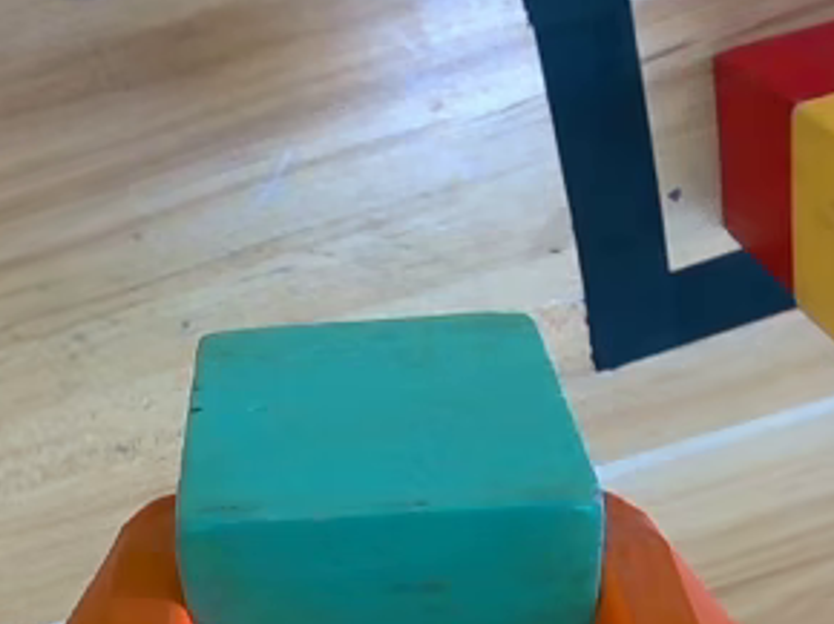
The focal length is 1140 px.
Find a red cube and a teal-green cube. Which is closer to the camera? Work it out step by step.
Red cube: pixel (763, 79), depth ≈ 21.3 cm
Teal-green cube: pixel (386, 475), depth ≈ 11.0 cm
Compare the depths: 11.0 < 21.3
Answer: teal-green cube
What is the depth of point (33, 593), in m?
0.292
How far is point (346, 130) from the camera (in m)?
0.234
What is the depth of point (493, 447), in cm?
11.3
